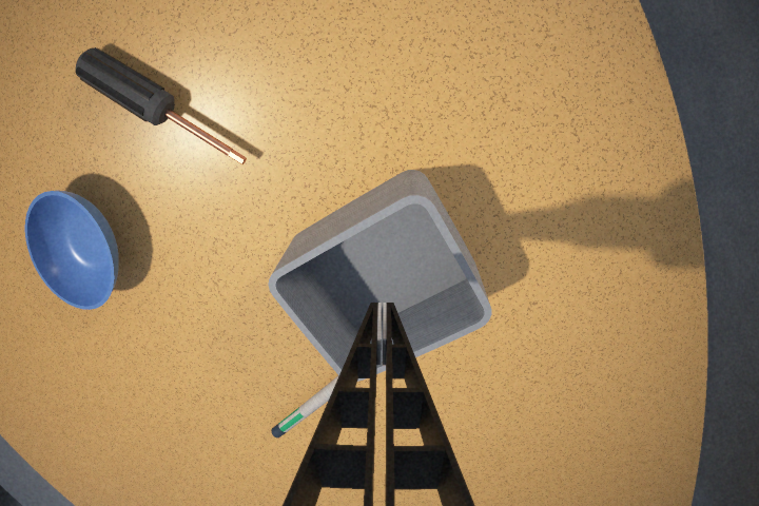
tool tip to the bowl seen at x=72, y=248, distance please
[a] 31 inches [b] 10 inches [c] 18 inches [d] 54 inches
[b]
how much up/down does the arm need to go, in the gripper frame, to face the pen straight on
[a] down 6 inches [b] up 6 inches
[a]
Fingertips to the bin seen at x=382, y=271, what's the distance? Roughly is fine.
4 inches.
